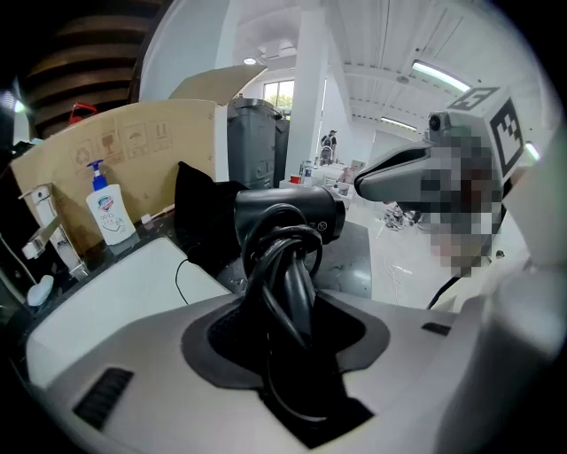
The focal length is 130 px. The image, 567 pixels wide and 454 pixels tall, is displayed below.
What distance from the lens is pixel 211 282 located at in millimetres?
156

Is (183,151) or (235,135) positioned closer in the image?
(183,151)

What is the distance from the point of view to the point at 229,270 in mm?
174

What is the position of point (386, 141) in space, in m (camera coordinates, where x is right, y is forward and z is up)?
(4.003, 3.952, 3.290)

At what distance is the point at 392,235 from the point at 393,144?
14.681 feet

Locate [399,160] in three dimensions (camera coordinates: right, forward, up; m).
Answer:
(0.129, 0.114, 0.074)

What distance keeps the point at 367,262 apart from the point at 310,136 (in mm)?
1220

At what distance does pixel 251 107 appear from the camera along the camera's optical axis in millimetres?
681

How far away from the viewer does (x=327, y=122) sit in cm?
407.9

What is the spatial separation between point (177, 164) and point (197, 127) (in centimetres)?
11.2

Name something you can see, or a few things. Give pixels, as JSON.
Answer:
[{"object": "black hair dryer", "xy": [286, 216]}]

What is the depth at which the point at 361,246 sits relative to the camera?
0.238 meters

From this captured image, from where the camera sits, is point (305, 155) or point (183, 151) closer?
point (183, 151)

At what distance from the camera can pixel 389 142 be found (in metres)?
3.906

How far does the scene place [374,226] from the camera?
7.285ft

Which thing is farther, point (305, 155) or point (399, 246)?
point (399, 246)

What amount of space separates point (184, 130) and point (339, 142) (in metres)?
5.894

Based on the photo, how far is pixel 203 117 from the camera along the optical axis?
26.7 cm
